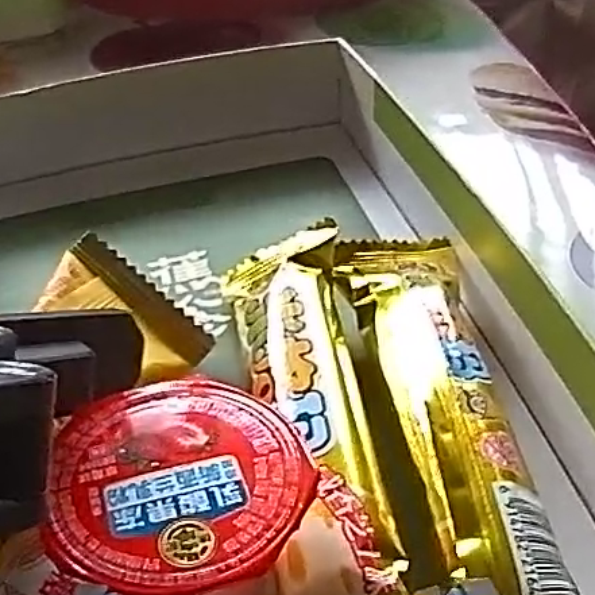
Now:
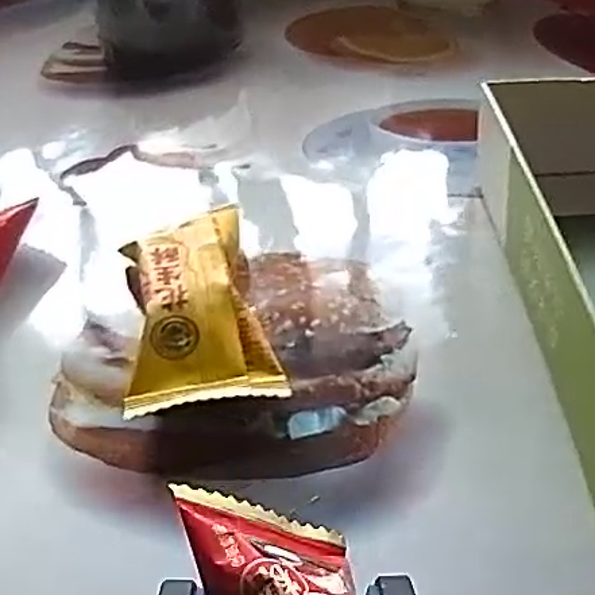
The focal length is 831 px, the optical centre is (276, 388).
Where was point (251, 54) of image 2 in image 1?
out of view
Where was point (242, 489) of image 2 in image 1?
out of view
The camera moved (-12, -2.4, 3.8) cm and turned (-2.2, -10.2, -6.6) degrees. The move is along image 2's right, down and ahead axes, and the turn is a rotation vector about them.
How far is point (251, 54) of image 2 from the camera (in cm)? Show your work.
Same point in image 1: out of view, so can't triangulate
Depth ≈ 34.4 cm
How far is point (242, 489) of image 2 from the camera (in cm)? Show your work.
Same point in image 1: out of view, so can't triangulate
Depth ≈ 18.7 cm
